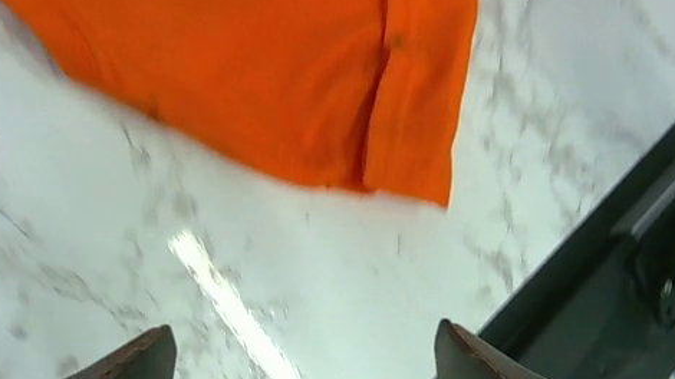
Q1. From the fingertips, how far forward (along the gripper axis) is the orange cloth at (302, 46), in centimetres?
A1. 20.8 cm

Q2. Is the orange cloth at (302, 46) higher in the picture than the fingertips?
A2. yes

